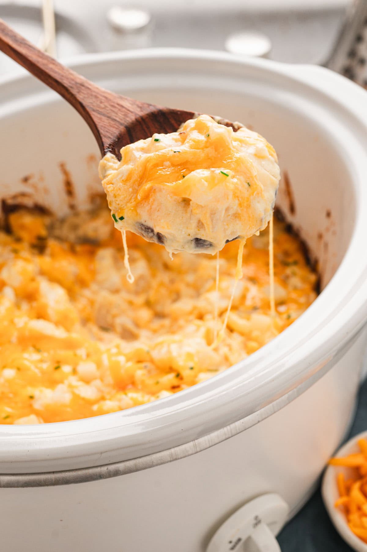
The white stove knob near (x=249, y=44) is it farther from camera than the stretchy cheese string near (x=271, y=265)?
Yes
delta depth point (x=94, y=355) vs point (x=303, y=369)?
10.9 cm
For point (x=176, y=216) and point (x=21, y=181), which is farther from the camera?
Point (x=21, y=181)
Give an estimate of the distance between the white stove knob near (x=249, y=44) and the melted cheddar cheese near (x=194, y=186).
39.3 cm
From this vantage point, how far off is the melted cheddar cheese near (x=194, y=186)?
42.9 cm
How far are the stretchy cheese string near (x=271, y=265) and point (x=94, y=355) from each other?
12.1 cm
